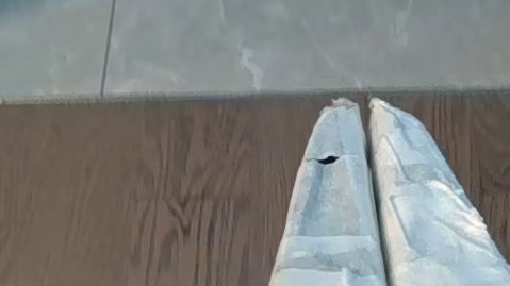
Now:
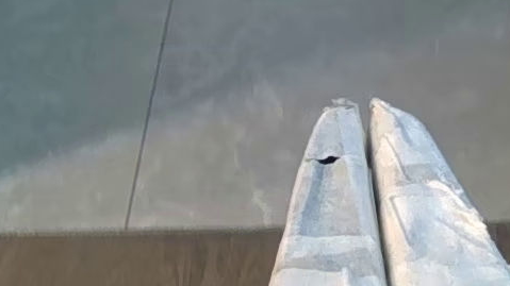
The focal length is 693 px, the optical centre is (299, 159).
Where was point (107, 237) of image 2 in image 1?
[81, 105]
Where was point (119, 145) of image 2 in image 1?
out of view
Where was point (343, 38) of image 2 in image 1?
out of view
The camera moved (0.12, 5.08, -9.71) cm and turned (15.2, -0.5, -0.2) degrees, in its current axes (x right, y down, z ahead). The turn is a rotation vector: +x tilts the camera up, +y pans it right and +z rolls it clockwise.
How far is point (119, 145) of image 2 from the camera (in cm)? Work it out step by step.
Match in image 1: out of view, so can't triangulate
Depth ≈ 102.8 cm
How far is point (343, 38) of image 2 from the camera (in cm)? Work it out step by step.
Match in image 1: out of view, so can't triangulate
Depth ≈ 116.8 cm
